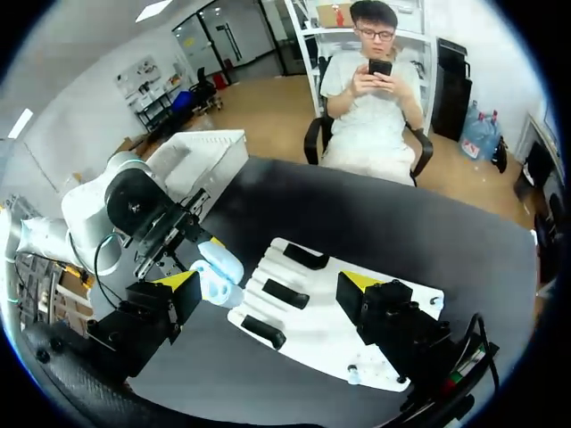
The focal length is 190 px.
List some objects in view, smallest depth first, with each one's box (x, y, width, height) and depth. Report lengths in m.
1. white plastic board: [228, 238, 215, 153]; 0.203 m
2. white plastic basket: [146, 130, 102, 90]; 0.557 m
3. black office chair: [304, 57, 130, 128]; 0.888 m
4. cardboard box: [112, 135, 37, 22]; 2.283 m
5. black office chair: [189, 67, 34, 43]; 2.700 m

